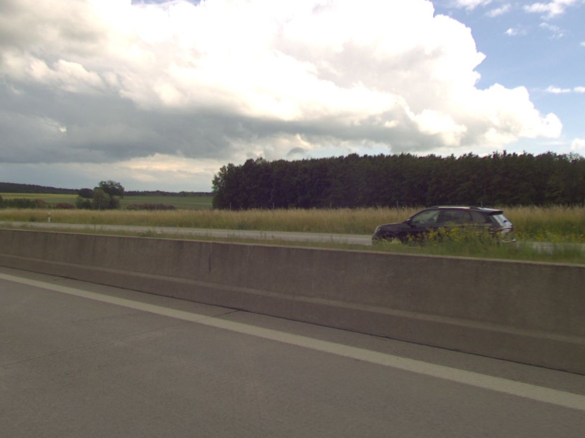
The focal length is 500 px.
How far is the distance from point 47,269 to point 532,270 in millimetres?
9703

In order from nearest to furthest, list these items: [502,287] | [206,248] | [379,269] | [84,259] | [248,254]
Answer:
[502,287]
[379,269]
[248,254]
[206,248]
[84,259]

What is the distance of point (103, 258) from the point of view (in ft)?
31.2

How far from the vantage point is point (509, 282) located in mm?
4933

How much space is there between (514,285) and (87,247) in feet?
26.3

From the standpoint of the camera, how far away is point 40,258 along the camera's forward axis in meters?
11.1

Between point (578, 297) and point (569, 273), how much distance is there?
0.22m

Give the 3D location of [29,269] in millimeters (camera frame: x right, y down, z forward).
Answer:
(-6038, 1133, 11398)

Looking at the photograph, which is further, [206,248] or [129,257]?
[129,257]

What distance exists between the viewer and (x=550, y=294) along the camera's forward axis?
15.4 ft

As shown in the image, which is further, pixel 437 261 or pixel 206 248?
pixel 206 248

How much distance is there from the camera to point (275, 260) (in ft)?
22.2

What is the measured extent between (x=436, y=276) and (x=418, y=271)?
226mm

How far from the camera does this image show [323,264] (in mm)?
6267

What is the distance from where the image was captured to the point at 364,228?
31.4 m

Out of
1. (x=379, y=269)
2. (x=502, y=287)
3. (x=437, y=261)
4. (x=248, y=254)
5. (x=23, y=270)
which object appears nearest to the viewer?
(x=502, y=287)

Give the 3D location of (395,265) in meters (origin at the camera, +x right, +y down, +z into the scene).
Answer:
(1.15, 0.51, 5.67)

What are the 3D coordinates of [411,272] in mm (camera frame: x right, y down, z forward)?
(1298, 564, 5575)

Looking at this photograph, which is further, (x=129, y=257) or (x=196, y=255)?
(x=129, y=257)

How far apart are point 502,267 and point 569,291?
0.61 meters

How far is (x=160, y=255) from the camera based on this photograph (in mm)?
8399

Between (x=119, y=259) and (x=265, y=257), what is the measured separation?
362 centimetres

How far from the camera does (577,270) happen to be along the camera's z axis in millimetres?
4569
